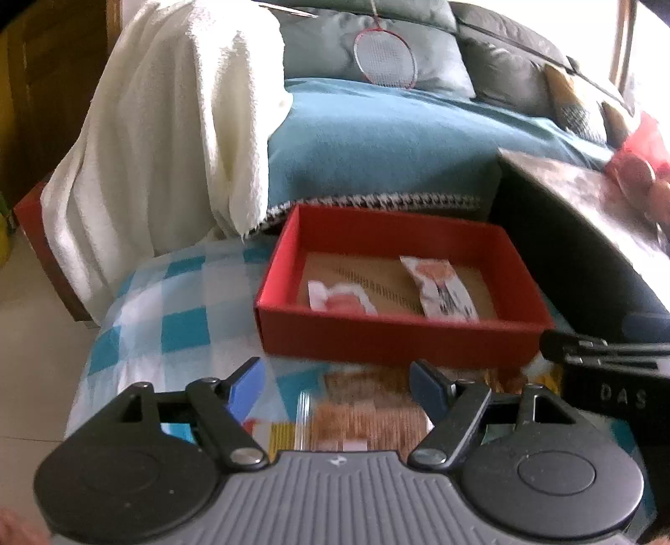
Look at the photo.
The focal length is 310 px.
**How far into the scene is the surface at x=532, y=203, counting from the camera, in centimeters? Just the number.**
38

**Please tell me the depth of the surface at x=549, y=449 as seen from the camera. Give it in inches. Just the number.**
2

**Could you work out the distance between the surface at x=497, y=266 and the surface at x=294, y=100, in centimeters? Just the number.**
46

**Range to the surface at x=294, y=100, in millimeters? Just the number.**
508

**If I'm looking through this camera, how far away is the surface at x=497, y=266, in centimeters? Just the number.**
38

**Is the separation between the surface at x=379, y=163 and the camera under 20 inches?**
yes

